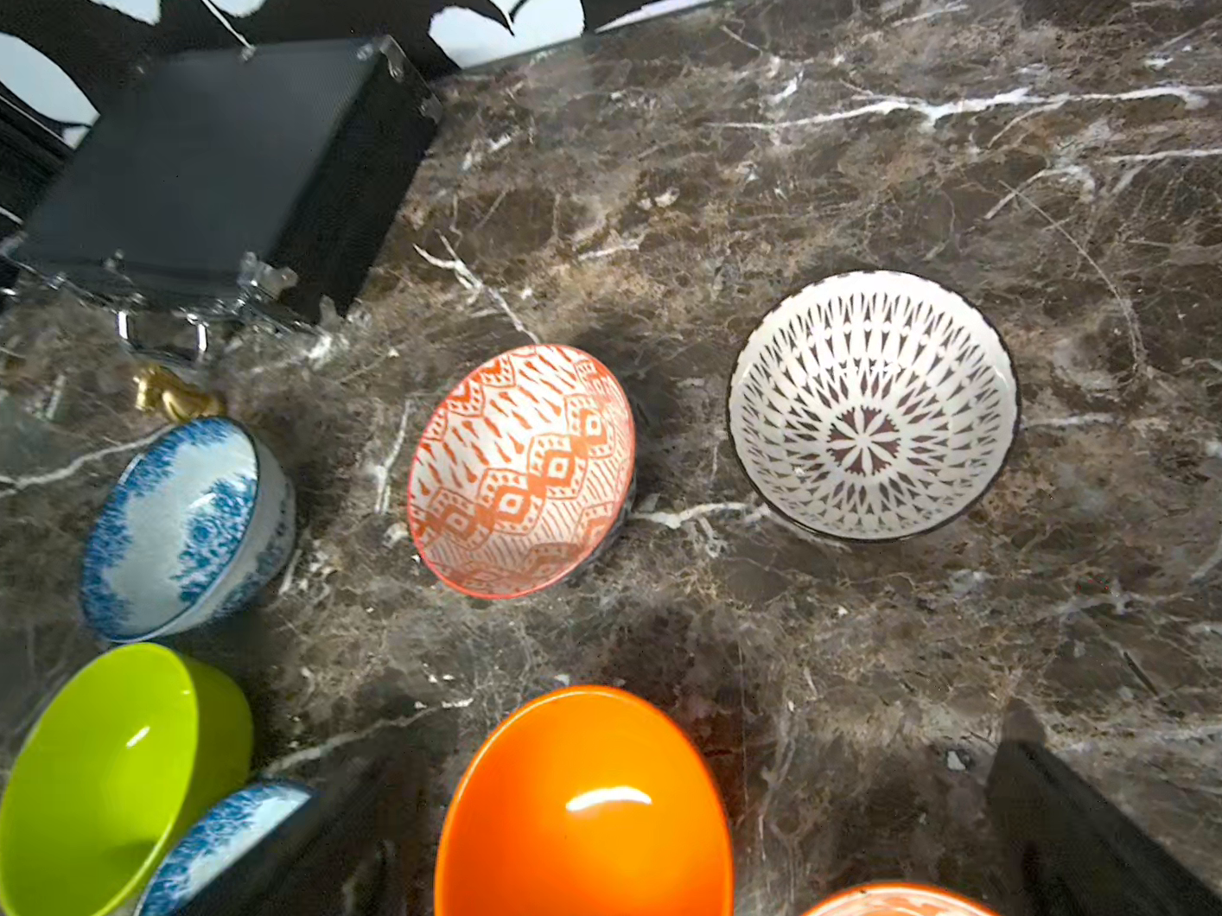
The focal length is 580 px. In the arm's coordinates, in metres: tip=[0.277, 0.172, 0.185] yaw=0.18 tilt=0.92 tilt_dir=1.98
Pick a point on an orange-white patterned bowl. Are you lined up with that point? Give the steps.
Orange-white patterned bowl: at (518, 487)
Going straight down, the gripper lands at: (815, 733)
Error right in the image ≈ -0.150 m
Error up in the image ≈ 0.111 m
Image right, in the arm's axes = (cos(yaw), sin(yaw)) = (cos(0.18), sin(0.18)) = (0.984, 0.179)
Image up, in the arm's axes = (-sin(yaw), cos(yaw)) = (-0.179, 0.984)
Move = error right × image right + error up × image up = -0.150 × (0.984, 0.179) + 0.111 × (-0.179, 0.984) = (-0.167, 0.082) m
New position = tip + move = (0.277, 0.172) + (-0.167, 0.082) = (0.110, 0.254) m
Length of the move = √((-0.167)² + 0.082²) = 0.186 m
Lined up (within 0.02 m)? 0.186 ≥ 0.02, so no
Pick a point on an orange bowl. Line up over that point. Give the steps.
Orange bowl: at (588, 830)
Going straight down, the gripper lands at: (815, 733)
Error right in the image ≈ -0.096 m
Error up in the image ≈ -0.035 m
Image right, in the arm's axes = (cos(yaw), sin(yaw)) = (cos(0.18), sin(0.18)) = (0.984, 0.179)
Image up, in the arm's axes = (-sin(yaw), cos(yaw)) = (-0.179, 0.984)
Move = error right × image right + error up × image up = -0.096 × (0.984, 0.179) + (-0.035) × (-0.179, 0.984) = (-0.088, -0.052) m
New position = tip + move = (0.277, 0.172) + (-0.088, -0.052) = (0.189, 0.120) m
Length of the move = √((-0.088)² + (-0.052)²) = 0.102 m
Lined up before moving (within 0.02 m)? 0.102 ≥ 0.02, so no
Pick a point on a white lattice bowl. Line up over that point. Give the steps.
White lattice bowl: at (870, 386)
Going straight down, the gripper lands at: (815, 733)
Error right in the image ≈ 0.038 m
Error up in the image ≈ 0.143 m
Image right, in the arm's axes = (cos(yaw), sin(yaw)) = (cos(0.18), sin(0.18)) = (0.984, 0.179)
Image up, in the arm's axes = (-sin(yaw), cos(yaw)) = (-0.179, 0.984)
Move = error right × image right + error up × image up = 0.038 × (0.984, 0.179) + 0.143 × (-0.179, 0.984) = (0.012, 0.148) m
New position = tip + move = (0.277, 0.172) + (0.012, 0.148) = (0.289, 0.320) m
Length of the move = √(0.012² + 0.148²) = 0.148 m
Lined up before moving (within 0.02 m)? 0.148 ≥ 0.02, so no
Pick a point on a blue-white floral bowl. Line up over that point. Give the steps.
Blue-white floral bowl: at (196, 527)
Going straight down, the gripper lands at: (815, 733)
Error right in the image ≈ -0.369 m
Error up in the image ≈ 0.102 m
Image right, in the arm's axes = (cos(yaw), sin(yaw)) = (cos(0.18), sin(0.18)) = (0.984, 0.179)
Image up, in the arm's axes = (-sin(yaw), cos(yaw)) = (-0.179, 0.984)
Move = error right × image right + error up × image up = -0.369 × (0.984, 0.179) + 0.102 × (-0.179, 0.984) = (-0.381, 0.034) m
New position = tip + move = (0.277, 0.172) + (-0.381, 0.034) = (-0.104, 0.206) m
Length of the move = √((-0.381)² + 0.034²) = 0.383 m
Lined up before moving (within 0.02 m)? 0.383 ≥ 0.02, so no
